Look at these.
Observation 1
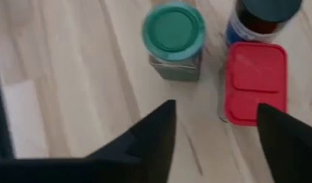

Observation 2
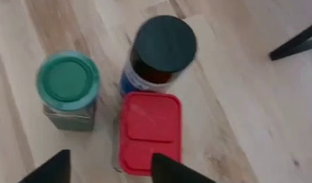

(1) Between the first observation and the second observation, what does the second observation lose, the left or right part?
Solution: left
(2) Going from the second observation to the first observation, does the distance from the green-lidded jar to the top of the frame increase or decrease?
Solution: decrease
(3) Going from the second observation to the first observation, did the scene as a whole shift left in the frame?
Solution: no
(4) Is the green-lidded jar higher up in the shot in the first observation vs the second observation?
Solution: yes
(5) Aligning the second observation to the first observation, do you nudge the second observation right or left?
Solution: right
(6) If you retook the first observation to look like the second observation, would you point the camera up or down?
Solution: up
